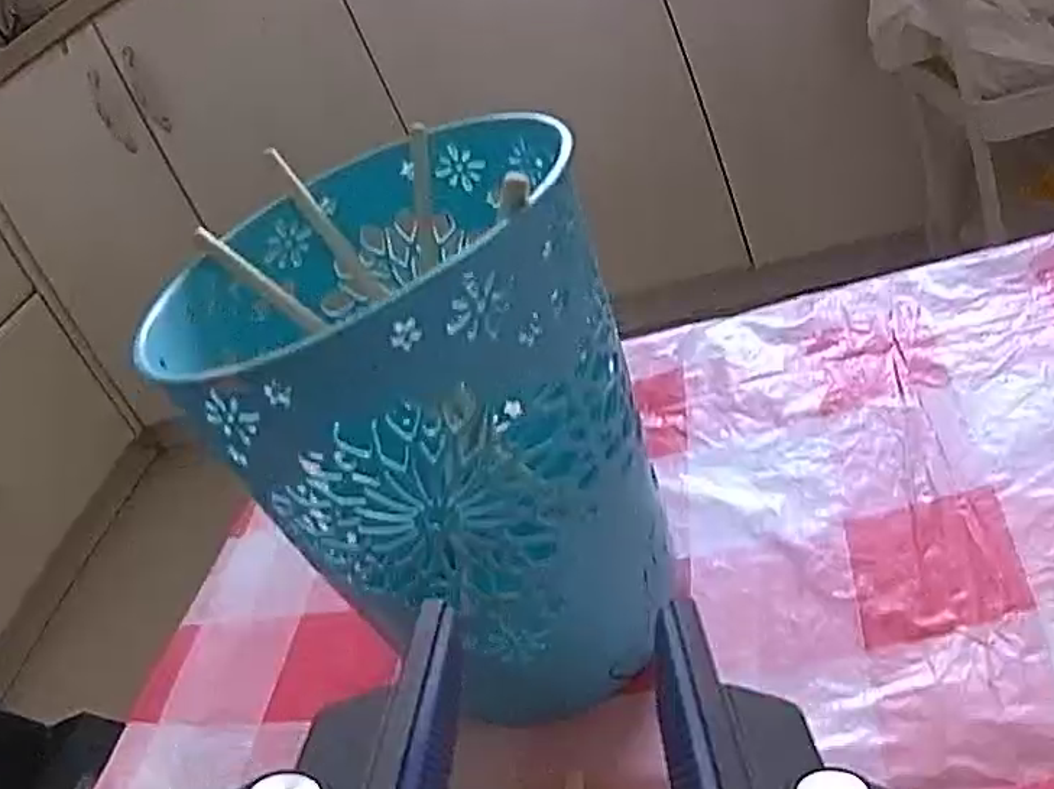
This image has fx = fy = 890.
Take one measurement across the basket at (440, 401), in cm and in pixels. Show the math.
Real size ≈ 10.4 cm
Edge pixels: (241, 482), (630, 388)
Size in the image = √((630 - 241)² + (482 - 388)²) = 400 px
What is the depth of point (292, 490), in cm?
20.9
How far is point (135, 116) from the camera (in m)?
1.125
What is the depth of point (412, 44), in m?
1.028
